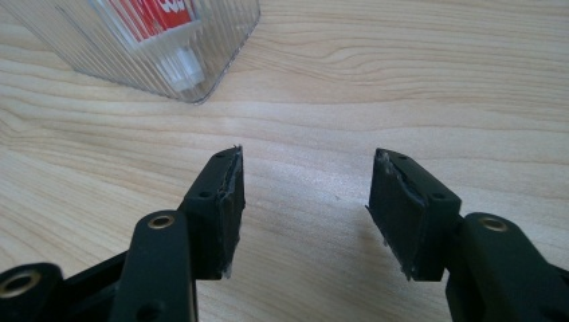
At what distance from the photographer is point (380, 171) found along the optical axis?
9.5 centimetres

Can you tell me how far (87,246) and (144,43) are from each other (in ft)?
0.299

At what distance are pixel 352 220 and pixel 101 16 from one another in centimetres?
12.9

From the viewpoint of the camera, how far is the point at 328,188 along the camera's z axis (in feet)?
0.410

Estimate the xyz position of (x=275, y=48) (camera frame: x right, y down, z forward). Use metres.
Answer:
(-0.005, -0.064, 0.167)

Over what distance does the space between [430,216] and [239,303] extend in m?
0.076

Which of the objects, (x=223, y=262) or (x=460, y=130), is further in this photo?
(x=460, y=130)

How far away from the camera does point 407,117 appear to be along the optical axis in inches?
5.36

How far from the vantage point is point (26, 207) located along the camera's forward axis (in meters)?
0.140

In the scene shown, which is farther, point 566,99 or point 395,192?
point 566,99

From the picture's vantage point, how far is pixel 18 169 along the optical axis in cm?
15.1

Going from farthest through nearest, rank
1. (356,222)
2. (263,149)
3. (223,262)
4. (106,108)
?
(106,108) → (263,149) → (356,222) → (223,262)

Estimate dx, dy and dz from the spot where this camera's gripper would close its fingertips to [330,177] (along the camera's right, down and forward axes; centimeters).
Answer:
(1.2, 0.1, 1.5)

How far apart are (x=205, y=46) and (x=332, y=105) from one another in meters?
0.068

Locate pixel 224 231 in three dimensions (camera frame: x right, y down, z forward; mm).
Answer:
(-15, 18, 75)

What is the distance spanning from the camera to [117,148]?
0.149 m

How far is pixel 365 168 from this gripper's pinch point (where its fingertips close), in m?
0.031

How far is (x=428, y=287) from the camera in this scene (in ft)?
0.339

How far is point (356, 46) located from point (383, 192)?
100 mm

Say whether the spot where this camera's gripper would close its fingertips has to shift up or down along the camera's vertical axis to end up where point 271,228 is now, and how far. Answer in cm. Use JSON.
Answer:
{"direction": "down", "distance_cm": 2.1}

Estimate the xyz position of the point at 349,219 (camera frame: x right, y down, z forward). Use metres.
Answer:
(0.027, 0.024, 0.118)

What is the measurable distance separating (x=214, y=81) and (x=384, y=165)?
0.104 metres

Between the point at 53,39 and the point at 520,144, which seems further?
the point at 53,39

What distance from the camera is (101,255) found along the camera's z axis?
4.89 inches

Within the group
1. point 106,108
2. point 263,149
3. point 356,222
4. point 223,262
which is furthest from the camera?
point 106,108

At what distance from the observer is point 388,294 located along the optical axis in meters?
0.104

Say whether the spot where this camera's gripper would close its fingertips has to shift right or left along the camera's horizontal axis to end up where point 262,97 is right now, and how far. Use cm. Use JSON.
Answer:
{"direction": "left", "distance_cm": 2.0}
